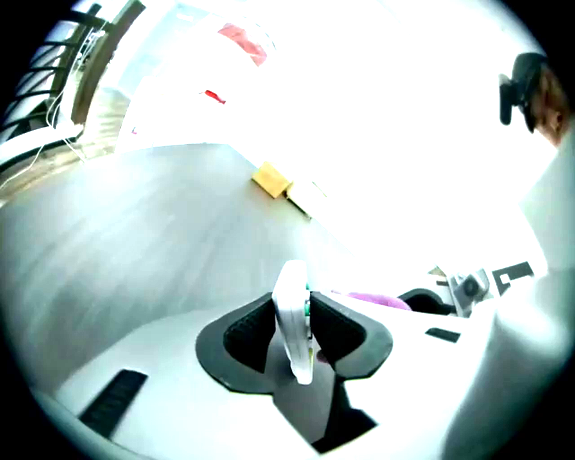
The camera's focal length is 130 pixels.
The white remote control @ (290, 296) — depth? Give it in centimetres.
8.4

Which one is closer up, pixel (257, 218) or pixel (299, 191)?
pixel (257, 218)

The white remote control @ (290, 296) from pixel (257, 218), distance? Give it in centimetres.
22.8

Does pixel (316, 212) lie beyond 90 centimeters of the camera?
No

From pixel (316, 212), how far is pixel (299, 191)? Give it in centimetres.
13.4

